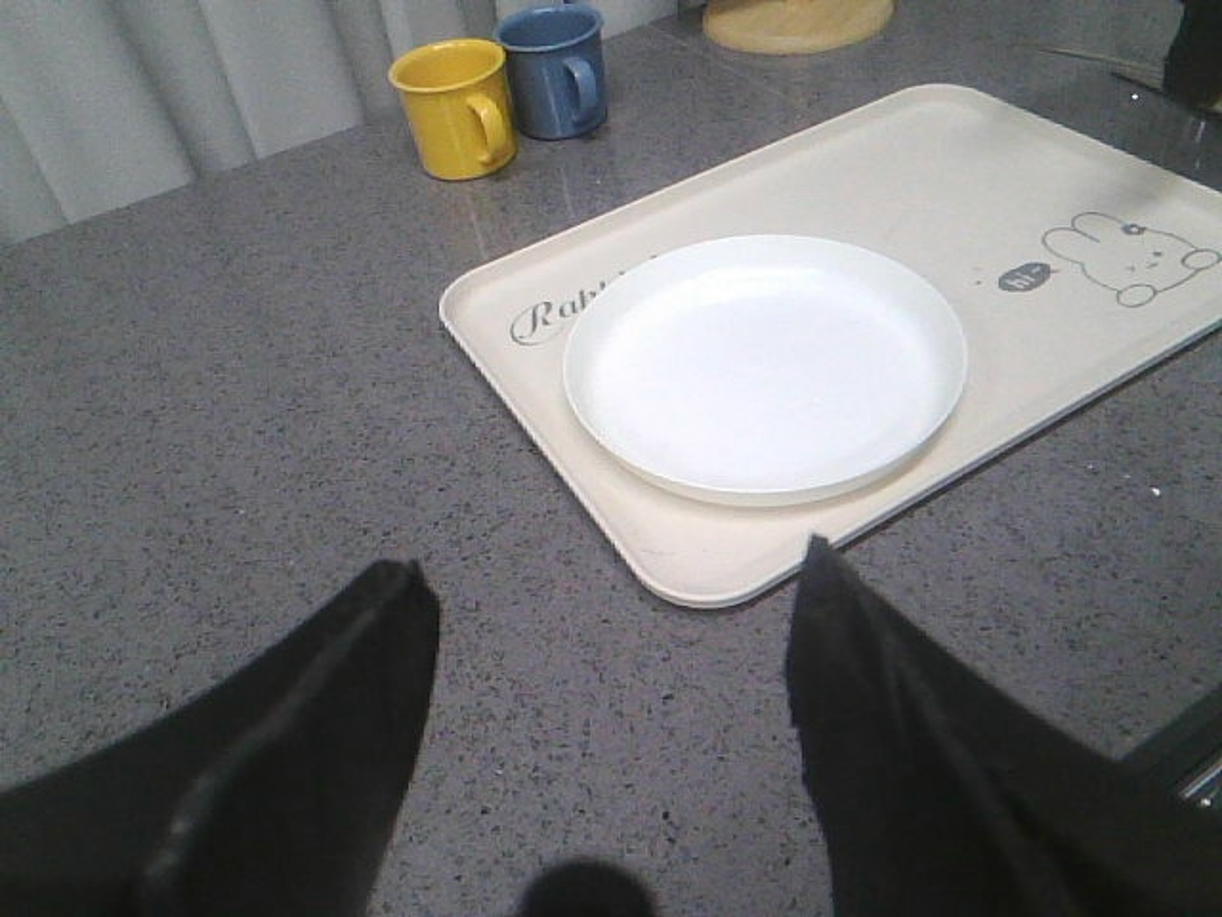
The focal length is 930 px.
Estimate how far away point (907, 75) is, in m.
0.653
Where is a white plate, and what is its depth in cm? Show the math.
Location: (753, 371)
Edges: (564, 370), (965, 370)
Apparent size = 965 - 564 = 401 px
Actual size ≈ 18.1 cm
Distance from the camera = focal length × actual size / apparent size = 930 × 18.1 / 401 = 42.0 cm
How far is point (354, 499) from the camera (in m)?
0.422
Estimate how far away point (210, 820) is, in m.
0.068
